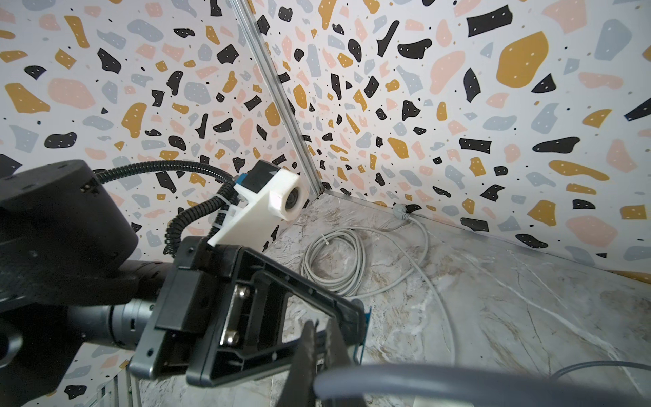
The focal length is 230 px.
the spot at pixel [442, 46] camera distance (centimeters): 37.4
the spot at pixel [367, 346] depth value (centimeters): 43.0
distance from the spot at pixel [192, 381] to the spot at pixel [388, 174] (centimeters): 59.2
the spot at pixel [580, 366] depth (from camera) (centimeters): 31.6
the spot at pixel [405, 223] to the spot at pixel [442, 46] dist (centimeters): 37.5
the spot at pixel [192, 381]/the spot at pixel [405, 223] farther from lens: spot at pixel [405, 223]
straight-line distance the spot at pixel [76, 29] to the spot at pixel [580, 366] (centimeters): 98.8
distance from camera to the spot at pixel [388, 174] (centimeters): 62.4
